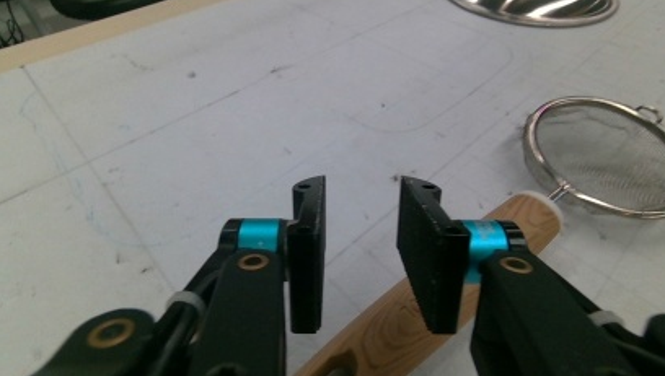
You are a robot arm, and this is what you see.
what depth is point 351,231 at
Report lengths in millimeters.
About 149 millimeters.
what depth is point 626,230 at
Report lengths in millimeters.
About 150 millimeters.
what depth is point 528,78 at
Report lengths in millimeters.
About 233 millimeters.
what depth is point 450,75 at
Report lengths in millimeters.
About 235 millimeters.
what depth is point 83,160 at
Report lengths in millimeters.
About 177 millimeters.
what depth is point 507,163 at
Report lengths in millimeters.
About 178 millimeters.
